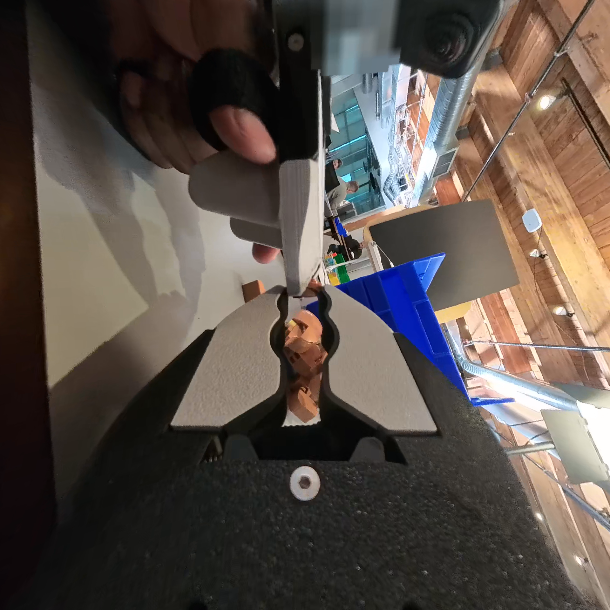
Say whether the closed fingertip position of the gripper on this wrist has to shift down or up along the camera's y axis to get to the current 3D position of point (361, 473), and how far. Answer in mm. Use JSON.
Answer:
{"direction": "down", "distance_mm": 42}

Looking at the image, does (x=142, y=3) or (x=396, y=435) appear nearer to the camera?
(x=396, y=435)

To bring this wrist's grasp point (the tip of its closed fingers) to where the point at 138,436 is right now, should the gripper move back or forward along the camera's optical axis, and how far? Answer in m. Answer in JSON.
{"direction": "back", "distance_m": 0.084}

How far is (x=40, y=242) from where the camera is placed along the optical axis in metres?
0.09

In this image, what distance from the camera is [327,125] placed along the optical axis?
151 mm

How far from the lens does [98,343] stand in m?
0.10

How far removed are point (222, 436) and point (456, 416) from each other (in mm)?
60

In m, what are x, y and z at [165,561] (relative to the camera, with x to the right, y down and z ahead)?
(-0.022, 0.040, 0.040)

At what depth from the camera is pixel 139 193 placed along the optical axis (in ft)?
0.46

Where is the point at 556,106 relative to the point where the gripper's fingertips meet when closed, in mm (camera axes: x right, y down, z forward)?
(2706, -2120, 2606)

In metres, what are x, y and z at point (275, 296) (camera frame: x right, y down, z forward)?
(-0.013, -0.004, 0.115)

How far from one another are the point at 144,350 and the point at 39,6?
0.532ft

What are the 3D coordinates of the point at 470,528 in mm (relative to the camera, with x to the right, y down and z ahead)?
(29, 39, 45)

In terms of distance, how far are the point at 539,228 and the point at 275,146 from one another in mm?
4121

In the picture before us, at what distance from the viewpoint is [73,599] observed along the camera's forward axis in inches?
1.45

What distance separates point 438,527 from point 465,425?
28mm

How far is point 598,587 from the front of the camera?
4297 millimetres

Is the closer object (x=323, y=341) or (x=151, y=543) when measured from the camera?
(x=151, y=543)

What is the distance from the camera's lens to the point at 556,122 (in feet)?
9.22

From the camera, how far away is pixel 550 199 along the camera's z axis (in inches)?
116.98

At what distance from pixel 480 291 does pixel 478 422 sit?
0.82 metres

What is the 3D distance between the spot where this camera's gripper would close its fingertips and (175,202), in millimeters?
106

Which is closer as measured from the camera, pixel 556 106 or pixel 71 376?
pixel 71 376

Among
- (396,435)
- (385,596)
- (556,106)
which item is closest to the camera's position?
(385,596)

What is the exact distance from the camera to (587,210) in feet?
9.14

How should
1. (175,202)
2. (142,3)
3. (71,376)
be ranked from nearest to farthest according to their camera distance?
(71,376) → (142,3) → (175,202)

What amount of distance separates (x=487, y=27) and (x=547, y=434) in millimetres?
5088
